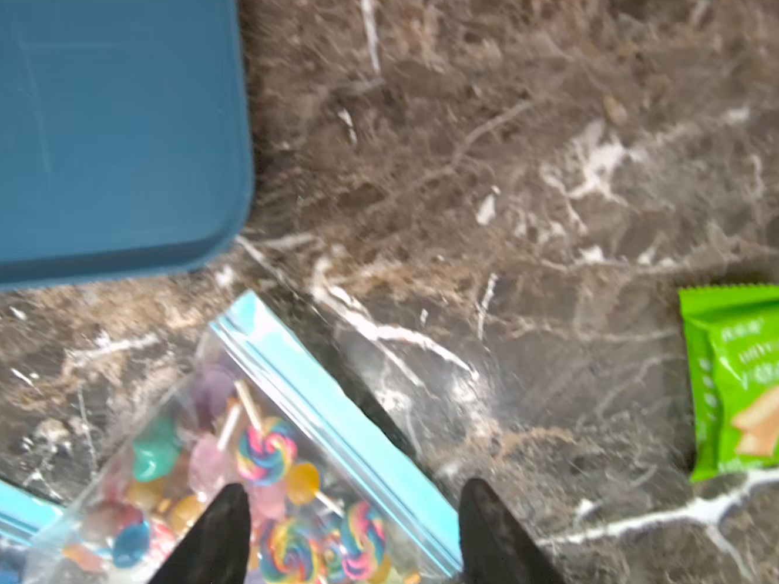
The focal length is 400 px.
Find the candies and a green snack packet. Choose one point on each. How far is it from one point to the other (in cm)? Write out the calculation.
Candies: pixel (265, 453), depth ≈ 16.9 cm
Green snack packet: pixel (754, 379), depth ≈ 15.5 cm
Offset in the image plane ≈ 19.8 cm
Depth offset = 16.9 - 15.5 = 1.4 cm
Total distance = √(offset in the image plane² + depth offset²) = √(19.8² + 1.4²) = 19.8 cm
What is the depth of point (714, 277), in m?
0.17
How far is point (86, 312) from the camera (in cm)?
17.2
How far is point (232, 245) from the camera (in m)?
0.17
